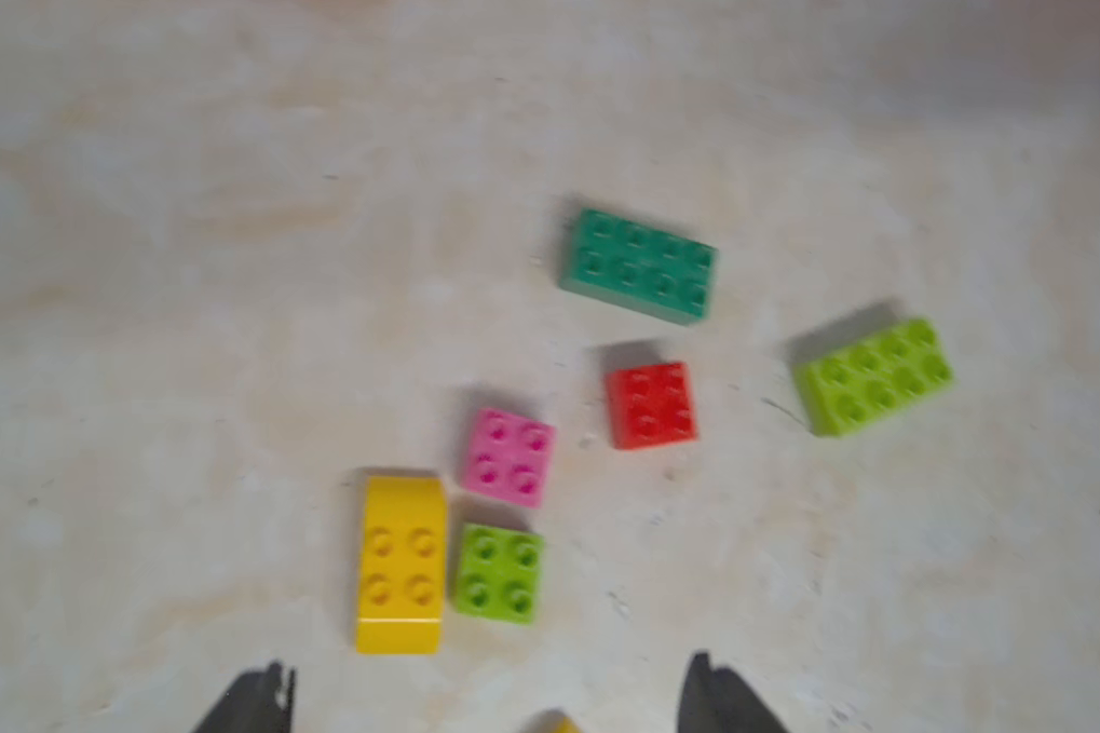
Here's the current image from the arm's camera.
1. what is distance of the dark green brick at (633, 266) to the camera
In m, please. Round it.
Roughly 0.30 m.
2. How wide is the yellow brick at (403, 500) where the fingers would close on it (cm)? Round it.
Around 3 cm, I'd say.
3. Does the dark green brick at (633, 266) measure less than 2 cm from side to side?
no
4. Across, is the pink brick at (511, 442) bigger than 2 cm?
yes
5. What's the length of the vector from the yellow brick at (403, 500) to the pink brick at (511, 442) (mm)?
Close to 47 mm.
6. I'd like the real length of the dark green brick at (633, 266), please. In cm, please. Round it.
I'd put the dark green brick at (633, 266) at 6 cm.
